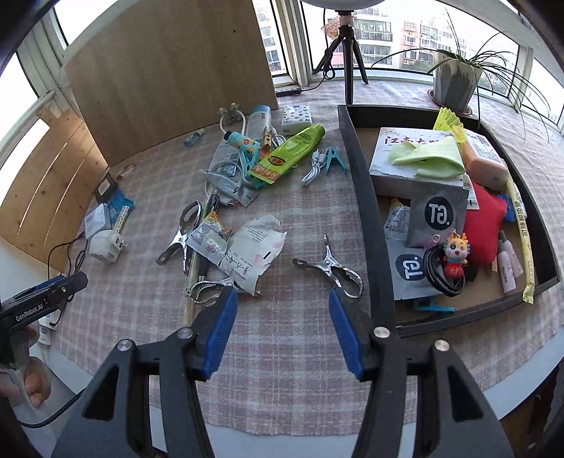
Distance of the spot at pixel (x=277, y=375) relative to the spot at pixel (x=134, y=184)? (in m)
Roughly 0.476 m.
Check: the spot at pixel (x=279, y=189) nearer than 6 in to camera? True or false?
False
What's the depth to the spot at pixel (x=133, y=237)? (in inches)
About 12.7 in.
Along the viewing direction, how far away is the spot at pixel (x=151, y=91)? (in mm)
Estimated at 348 mm.
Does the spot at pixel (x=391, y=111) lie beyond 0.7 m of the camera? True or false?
False
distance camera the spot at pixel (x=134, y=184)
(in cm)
Roughly 40.7 cm.
